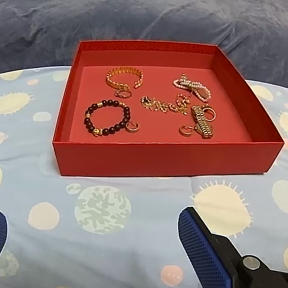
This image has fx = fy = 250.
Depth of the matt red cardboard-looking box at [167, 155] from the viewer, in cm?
The camera is 23.4 centimetres from the matt red cardboard-looking box at [167, 155].
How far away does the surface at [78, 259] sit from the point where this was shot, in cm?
It's roughly 18.8 centimetres from the lens.
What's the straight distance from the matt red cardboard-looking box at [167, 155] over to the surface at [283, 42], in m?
~0.875 metres
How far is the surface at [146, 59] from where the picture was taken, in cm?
About 41.2 centimetres from the camera.
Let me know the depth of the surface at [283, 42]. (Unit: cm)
That's 80.1 centimetres.
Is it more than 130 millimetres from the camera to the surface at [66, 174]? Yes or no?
Yes.
